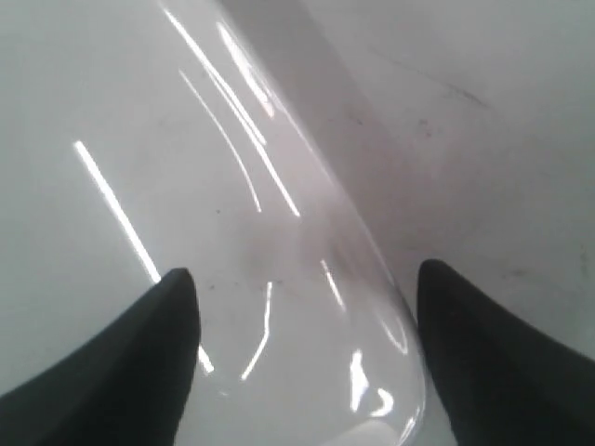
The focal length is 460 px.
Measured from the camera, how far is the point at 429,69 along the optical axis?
0.427 feet

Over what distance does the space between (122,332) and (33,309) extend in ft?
0.307

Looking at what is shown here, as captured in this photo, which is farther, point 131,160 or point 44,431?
point 131,160

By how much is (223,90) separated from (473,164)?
77 mm

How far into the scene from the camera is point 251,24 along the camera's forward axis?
13.6cm

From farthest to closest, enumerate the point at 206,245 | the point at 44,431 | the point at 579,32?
1. the point at 206,245
2. the point at 579,32
3. the point at 44,431

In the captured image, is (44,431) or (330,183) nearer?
(44,431)

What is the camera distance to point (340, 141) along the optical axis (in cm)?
13.6

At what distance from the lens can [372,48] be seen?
0.132m

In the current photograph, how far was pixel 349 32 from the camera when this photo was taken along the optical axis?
13.3 centimetres

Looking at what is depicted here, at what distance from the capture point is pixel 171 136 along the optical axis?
0.146 m

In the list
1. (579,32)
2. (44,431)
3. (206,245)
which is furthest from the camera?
(206,245)

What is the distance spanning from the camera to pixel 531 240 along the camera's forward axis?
13.1cm

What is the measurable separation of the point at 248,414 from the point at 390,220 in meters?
0.076

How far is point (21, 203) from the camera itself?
6.19 inches

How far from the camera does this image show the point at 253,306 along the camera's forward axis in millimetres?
148

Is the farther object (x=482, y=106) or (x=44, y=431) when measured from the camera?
(x=482, y=106)

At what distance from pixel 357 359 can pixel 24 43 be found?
14.6cm

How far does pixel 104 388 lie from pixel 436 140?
4.08 inches

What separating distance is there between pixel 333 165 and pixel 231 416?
0.086 metres

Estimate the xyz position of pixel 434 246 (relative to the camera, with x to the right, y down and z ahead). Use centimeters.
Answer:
(4.1, 1.2, 13.5)

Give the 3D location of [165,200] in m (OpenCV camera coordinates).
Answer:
(-0.042, -0.002, 0.149)

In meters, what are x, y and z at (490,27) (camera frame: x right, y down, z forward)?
(0.053, -0.049, 0.126)
